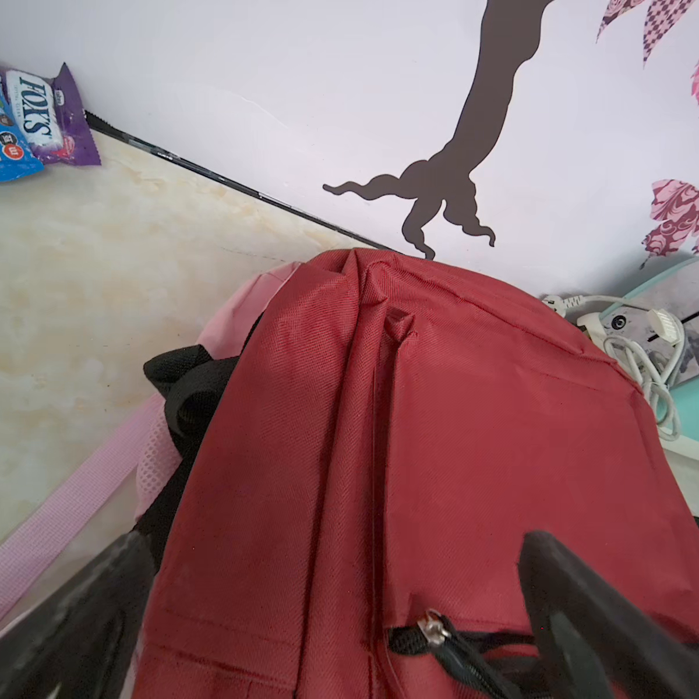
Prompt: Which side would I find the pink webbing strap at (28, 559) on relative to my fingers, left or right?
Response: left

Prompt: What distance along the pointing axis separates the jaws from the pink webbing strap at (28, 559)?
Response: ~0.077 m

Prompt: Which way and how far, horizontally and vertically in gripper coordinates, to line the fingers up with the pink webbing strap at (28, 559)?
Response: left 0.163 m, then down 0.108 m

